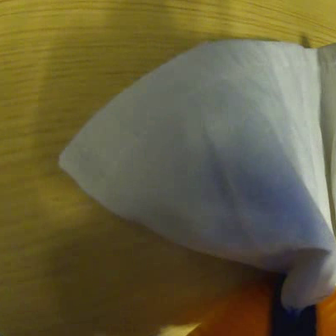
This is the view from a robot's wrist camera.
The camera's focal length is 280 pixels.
- depth of the trousers at (x=228, y=154)
Answer in inches. Just the number.
= 4.9
- Give the depth of the spot at pixel (x=187, y=113) relative to the camera. Answer in inches. Just the number.
= 4.8
- What's the range from the camera to the spot at pixel (x=226, y=107), in inches? Just the number.
= 5.0
- What is the depth value of the spot at pixel (x=154, y=298), in inches? Just the number.
= 4.5
- what depth is the spot at pixel (x=109, y=238) at
Answer in inches. Just the number.
= 4.5
- From the spot at pixel (x=226, y=107), how far is the trousers at (x=228, y=154), in inches? Just the number.
= 1.0
- Find the depth of the spot at pixel (x=249, y=112). Answer in inches. Just the number.
= 5.1
- If I'm looking through this camera, how far away is the spot at pixel (x=316, y=54), in inches? Just the number.
= 6.2
